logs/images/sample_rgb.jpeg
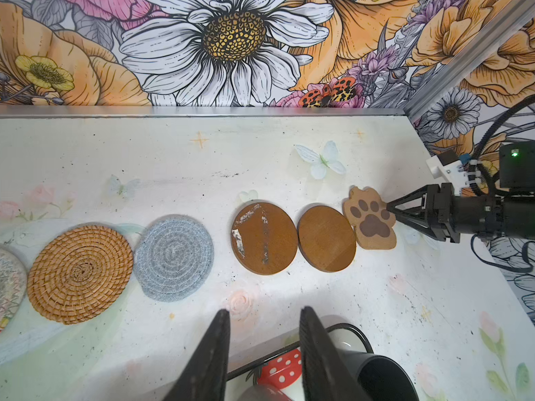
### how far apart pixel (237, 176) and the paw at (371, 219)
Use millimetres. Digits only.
268

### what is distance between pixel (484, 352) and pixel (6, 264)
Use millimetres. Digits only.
719

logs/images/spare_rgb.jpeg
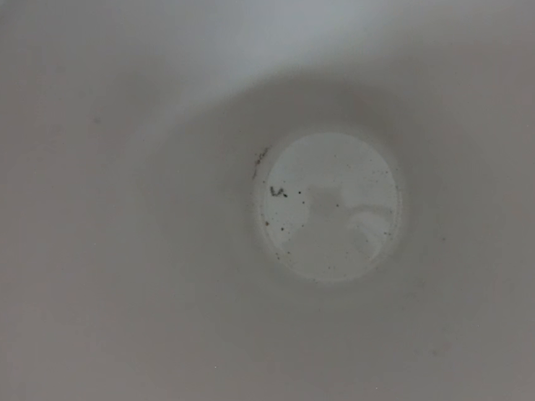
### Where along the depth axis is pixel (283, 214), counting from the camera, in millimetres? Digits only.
144

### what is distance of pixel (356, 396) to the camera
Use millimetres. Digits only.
73

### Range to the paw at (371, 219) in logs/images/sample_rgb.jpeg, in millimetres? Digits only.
450

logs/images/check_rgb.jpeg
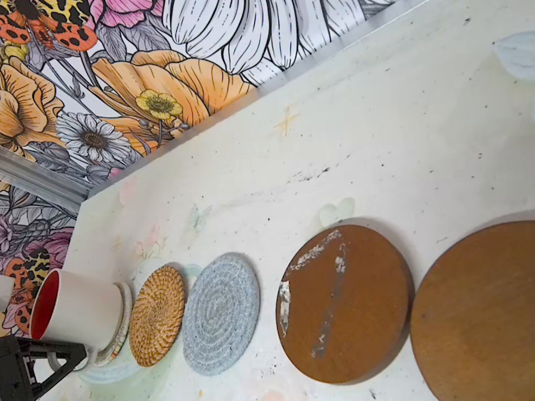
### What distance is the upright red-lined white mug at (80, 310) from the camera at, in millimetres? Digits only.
420

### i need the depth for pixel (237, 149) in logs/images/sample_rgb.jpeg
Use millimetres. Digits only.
435

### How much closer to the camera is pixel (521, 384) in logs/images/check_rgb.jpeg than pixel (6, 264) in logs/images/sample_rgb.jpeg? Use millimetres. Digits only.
83

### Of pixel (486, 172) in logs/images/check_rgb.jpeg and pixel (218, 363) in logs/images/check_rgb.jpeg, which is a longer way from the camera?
pixel (218, 363) in logs/images/check_rgb.jpeg

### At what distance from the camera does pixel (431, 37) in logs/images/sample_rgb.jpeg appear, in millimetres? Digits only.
487

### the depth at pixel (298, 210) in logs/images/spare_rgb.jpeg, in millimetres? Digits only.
144

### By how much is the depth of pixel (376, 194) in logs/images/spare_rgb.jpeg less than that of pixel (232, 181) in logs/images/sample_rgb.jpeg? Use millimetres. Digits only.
265

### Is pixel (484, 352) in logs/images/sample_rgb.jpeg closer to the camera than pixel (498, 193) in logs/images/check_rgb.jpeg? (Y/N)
N

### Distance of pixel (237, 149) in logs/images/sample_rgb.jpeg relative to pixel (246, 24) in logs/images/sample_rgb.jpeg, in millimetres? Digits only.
190

